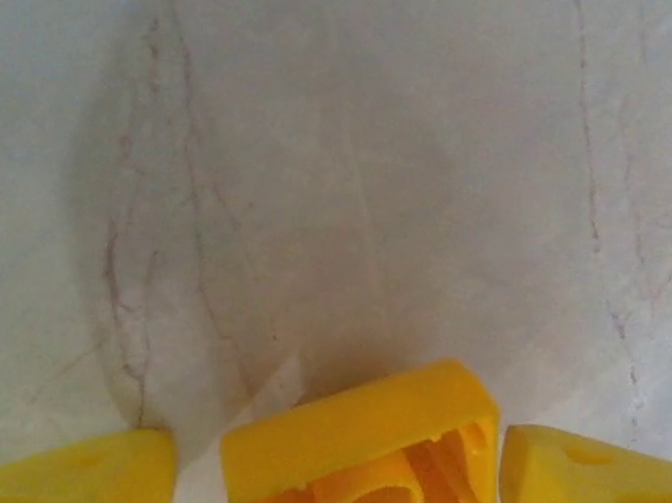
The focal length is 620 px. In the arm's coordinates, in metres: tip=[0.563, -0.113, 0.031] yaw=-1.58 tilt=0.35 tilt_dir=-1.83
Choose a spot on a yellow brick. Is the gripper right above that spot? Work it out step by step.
Yellow brick: pixel (365, 480)
Going straight down, the gripper lands at: (330, 457)
Error right in the picture ≈ 0.001 m
Error up in the picture ≈ 0.009 m, ignoring height (the point only appears below the landing spot because of the viewpoint)
Picture right, in the arm's axes = (cos(yaw), sin(yaw)) = (cos(-1.58), sin(-1.58)) = (-0.009, -1.000)
Picture up, in the arm's axes = (-sin(yaw), cos(yaw)) = (1.000, -0.009)
Move = error right · picture right + error up · picture up = 0.001 · (-0.009, -1.000) + 0.009 · (1.000, -0.009) = (0.009, -0.001) m
Goal = tip + move = (0.563, -0.113) + (0.009, -0.001) = (0.572, -0.114) m
Length of the move = √(0.009² + (-0.001)²) = 0.009 m
Lined up (within 0.02 m)? 0.009 < 0.02, so yes
